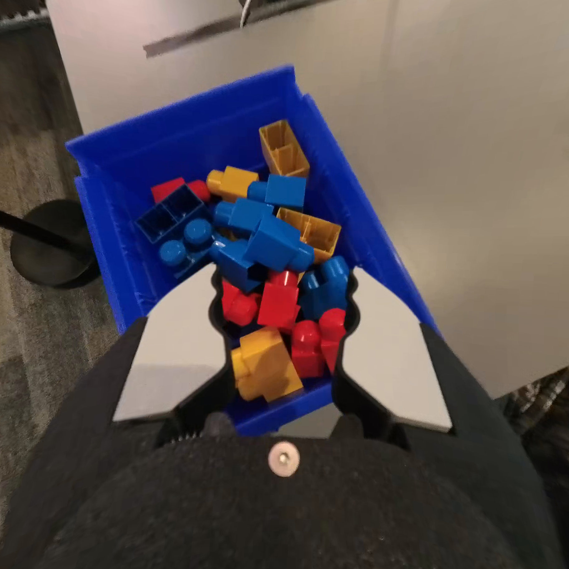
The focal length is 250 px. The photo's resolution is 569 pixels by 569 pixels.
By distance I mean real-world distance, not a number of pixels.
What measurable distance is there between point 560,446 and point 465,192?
0.366 m

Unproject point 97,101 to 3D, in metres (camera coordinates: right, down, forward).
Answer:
(-0.255, -0.250, 0.349)

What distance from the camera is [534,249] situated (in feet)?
0.981

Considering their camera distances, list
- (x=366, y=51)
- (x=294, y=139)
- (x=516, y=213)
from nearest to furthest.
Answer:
(x=294, y=139) < (x=516, y=213) < (x=366, y=51)

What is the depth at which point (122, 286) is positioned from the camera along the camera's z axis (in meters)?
0.205

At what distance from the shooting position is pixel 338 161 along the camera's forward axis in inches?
8.51

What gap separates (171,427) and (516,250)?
395 mm

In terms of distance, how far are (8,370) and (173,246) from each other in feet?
4.303

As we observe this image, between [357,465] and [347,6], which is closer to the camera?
[357,465]

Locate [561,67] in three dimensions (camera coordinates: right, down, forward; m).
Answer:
(0.387, -0.302, 0.350)

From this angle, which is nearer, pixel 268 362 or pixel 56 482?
pixel 56 482

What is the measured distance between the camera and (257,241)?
8.14 inches

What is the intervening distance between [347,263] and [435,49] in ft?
1.181

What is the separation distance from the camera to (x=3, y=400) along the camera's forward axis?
3.250 ft

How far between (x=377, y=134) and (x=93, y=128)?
14.87 inches

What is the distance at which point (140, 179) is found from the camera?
27.4 centimetres

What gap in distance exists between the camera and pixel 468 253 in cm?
29.9

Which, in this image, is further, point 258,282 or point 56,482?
point 258,282

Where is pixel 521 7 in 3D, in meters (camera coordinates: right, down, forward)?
(0.350, -0.408, 0.372)

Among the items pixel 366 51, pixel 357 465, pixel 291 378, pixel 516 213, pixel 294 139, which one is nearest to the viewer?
pixel 357 465

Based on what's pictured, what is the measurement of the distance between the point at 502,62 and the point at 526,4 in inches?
4.59

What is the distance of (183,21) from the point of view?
375 mm

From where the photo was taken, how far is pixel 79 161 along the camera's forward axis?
223 mm
